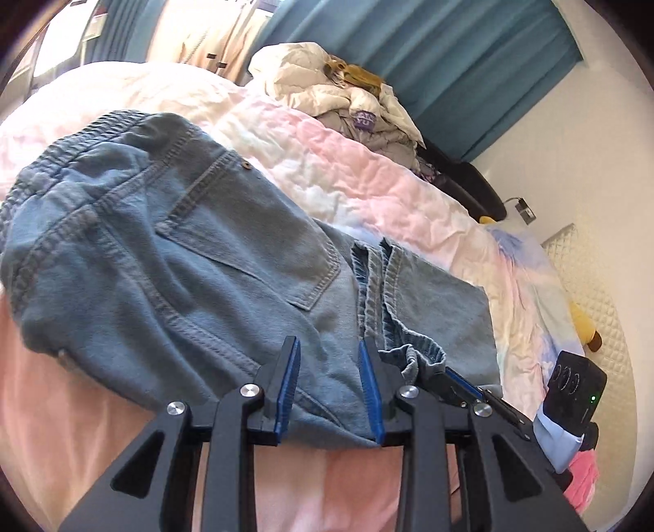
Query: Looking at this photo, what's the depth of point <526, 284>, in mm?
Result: 780
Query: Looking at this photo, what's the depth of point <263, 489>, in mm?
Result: 130
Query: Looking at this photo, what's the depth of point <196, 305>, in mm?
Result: 142
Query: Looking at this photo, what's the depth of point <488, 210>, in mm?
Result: 1341
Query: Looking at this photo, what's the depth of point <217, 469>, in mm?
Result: 44
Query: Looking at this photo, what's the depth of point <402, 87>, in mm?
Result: 1136
